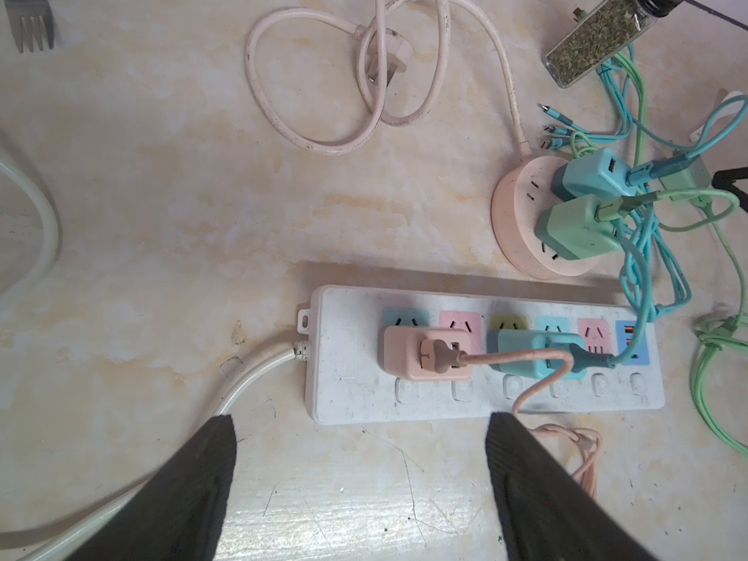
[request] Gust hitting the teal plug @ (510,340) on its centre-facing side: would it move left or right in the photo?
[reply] right
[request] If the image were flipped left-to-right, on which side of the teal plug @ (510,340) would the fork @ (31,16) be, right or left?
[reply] right
